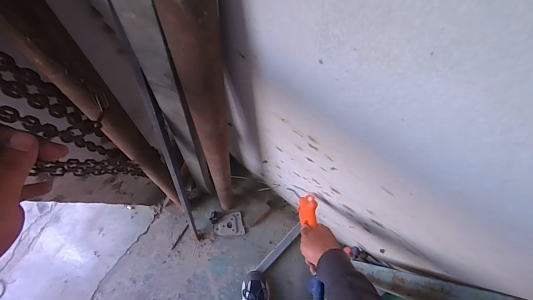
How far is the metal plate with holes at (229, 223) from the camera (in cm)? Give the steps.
Edges: (214, 227), (244, 228)
Actual size ≈ 13.0 cm
Apparent size = √((244 − 214)² + (228 − 227)²) = 30 px
Focal length ≈ 280 px
Depth = focal length × actual size / apparent size = 280 × 13.0 / 30 = 121.3 cm
